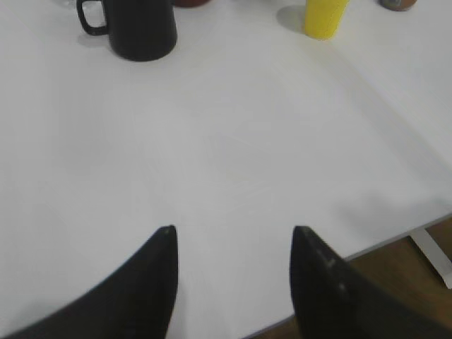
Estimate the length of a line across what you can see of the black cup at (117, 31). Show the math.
Actual size ≈ 11.5 cm
Endpoints: (85, 31), (176, 31)
Size in the image = 176 - 85 = 91 px
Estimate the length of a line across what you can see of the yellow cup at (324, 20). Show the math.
Actual size ≈ 4.8 cm
Endpoints: (304, 20), (341, 20)
Size in the image = 341 - 304 = 37 px
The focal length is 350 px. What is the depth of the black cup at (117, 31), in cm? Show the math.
Depth = focal length · actual size / size in the image = 350 · 11.5 / 91 = 44.2 cm
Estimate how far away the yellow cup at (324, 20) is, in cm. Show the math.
Depth = focal length · actual size / size in the image = 350 · 4.8 / 37 = 45.4 cm
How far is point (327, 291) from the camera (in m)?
0.08
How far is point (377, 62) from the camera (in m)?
0.46
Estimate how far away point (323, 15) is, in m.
0.46
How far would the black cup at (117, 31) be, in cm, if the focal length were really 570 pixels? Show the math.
Depth = focal length · actual size / size in the image = 570 · 11.5 / 91 = 72.0 cm
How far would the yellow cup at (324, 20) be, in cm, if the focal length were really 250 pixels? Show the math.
Depth = focal length · actual size / size in the image = 250 · 4.8 / 37 = 32.4 cm
